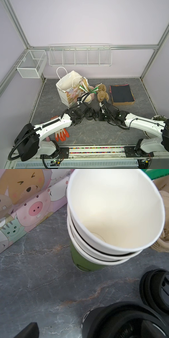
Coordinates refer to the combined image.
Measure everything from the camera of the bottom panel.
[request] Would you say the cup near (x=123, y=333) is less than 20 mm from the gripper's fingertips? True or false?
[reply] False
